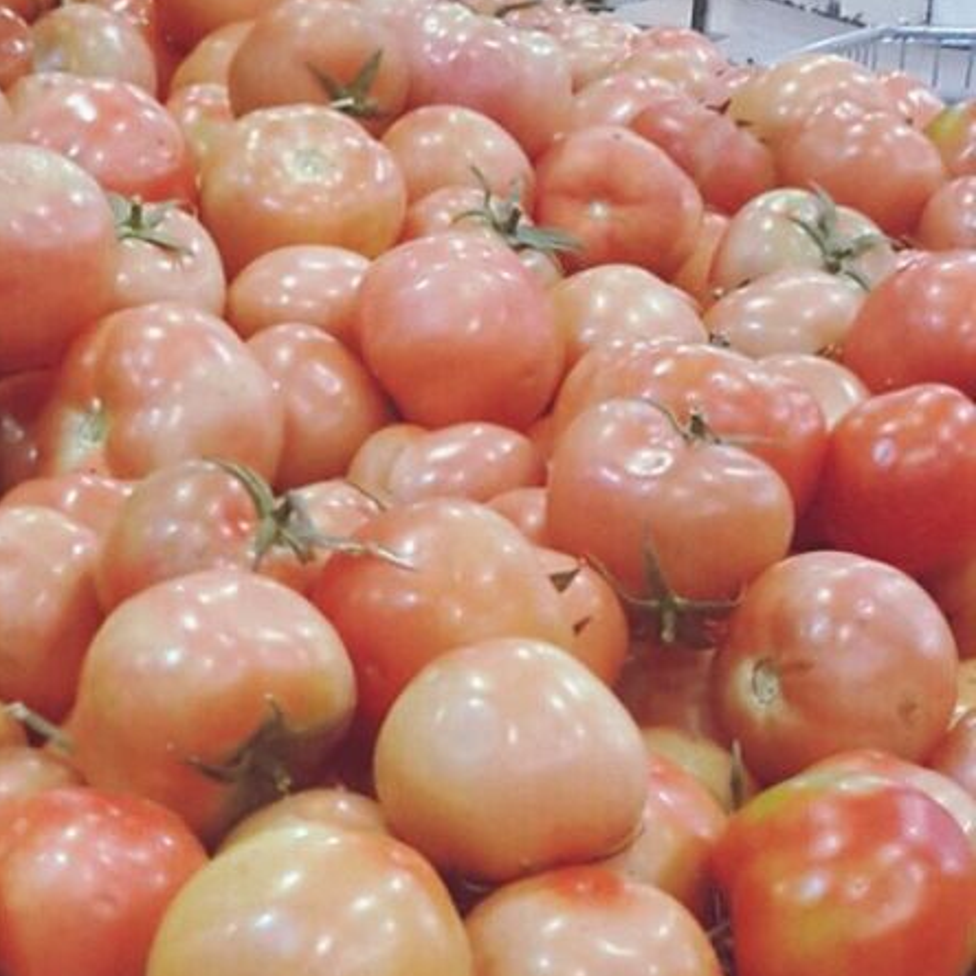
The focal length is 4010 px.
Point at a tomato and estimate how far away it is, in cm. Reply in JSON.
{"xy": [313, 957], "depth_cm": 112.8}
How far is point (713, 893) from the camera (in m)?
1.24
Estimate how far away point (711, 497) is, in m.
1.31
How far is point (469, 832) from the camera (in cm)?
119.8
